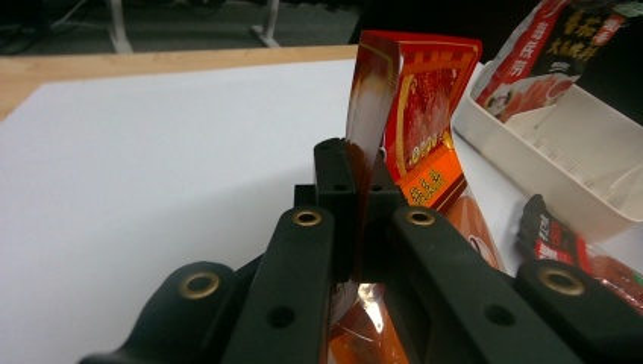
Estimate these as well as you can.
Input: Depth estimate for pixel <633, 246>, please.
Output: Close to 38.1 centimetres.
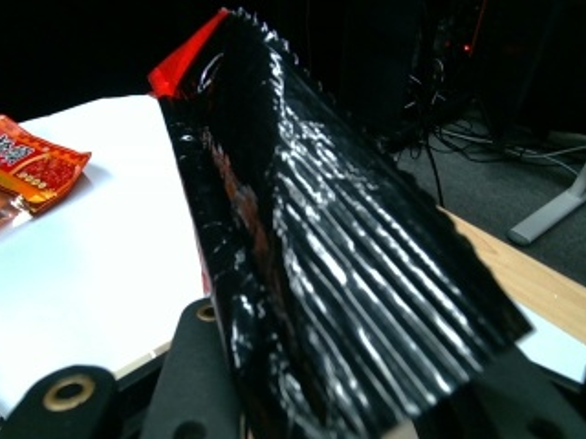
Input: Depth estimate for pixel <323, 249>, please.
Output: Close to 6.2 centimetres.
